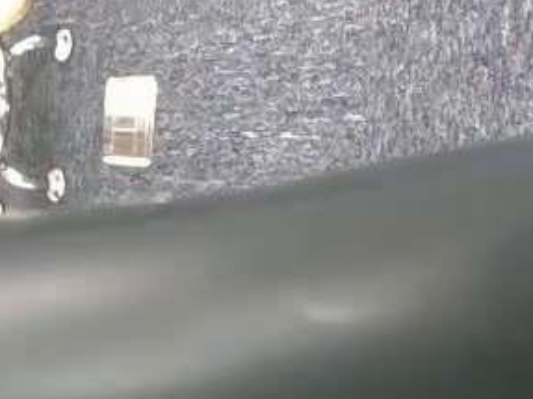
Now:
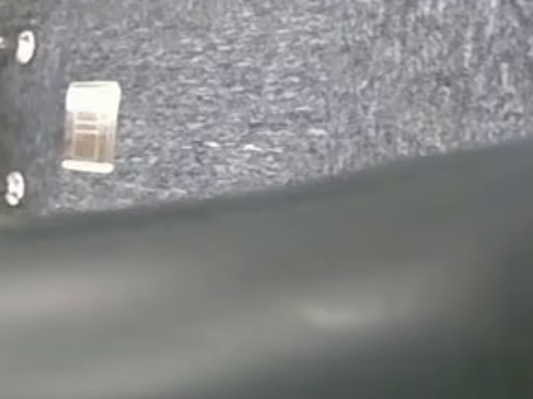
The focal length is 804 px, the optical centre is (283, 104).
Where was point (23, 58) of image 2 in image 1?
[61, 56]
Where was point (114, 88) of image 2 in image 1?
[150, 82]
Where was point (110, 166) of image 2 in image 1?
[148, 159]
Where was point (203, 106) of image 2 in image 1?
[239, 96]
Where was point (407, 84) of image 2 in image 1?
[444, 65]
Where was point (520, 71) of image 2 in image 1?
out of view
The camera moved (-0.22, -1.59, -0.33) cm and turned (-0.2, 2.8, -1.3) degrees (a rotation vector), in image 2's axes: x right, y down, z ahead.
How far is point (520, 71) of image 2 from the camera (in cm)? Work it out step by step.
In image 1: out of view, so can't triangulate
Depth ≈ 61.4 cm
